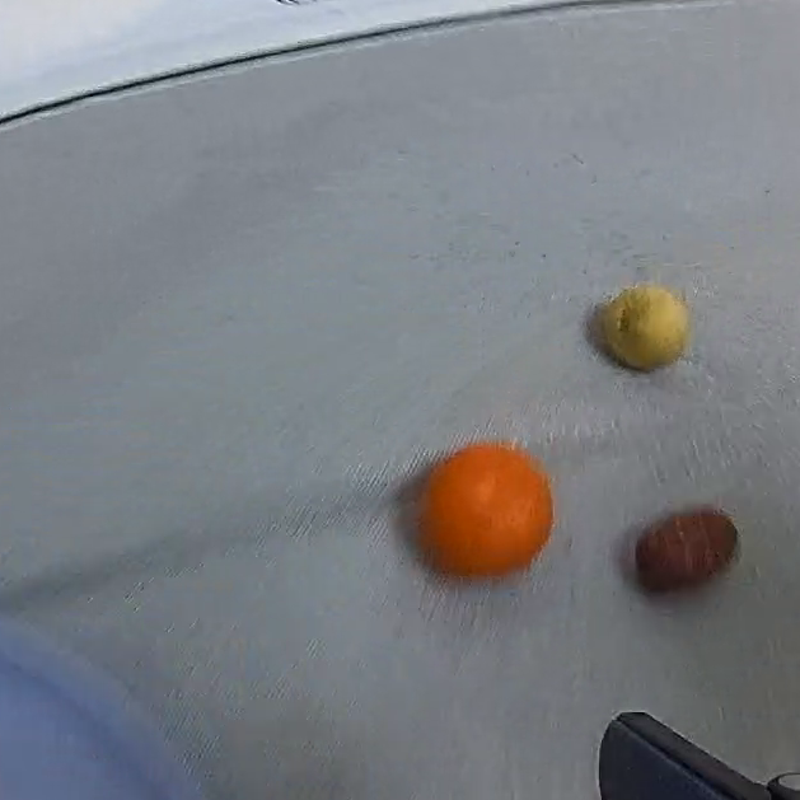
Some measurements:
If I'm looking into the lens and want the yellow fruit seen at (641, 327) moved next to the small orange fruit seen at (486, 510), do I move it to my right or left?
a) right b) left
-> a
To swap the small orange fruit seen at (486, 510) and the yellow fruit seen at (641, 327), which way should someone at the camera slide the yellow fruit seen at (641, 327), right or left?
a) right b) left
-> b
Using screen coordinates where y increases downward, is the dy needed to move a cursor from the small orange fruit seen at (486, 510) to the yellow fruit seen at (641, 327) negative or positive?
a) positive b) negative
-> b
